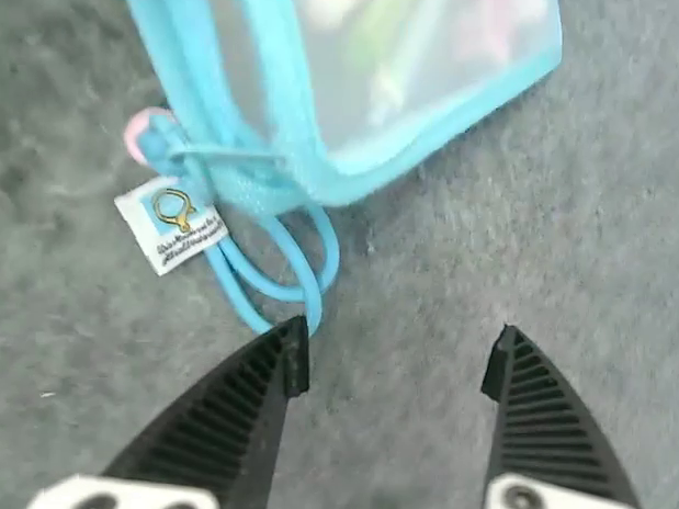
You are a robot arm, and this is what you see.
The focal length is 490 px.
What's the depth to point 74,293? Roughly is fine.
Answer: approx. 165 mm
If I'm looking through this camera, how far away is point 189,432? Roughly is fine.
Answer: approx. 89 mm
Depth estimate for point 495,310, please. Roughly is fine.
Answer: approx. 236 mm
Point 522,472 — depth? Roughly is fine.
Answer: approx. 83 mm
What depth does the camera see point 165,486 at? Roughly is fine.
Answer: approx. 76 mm
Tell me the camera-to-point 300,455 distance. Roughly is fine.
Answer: approx. 195 mm
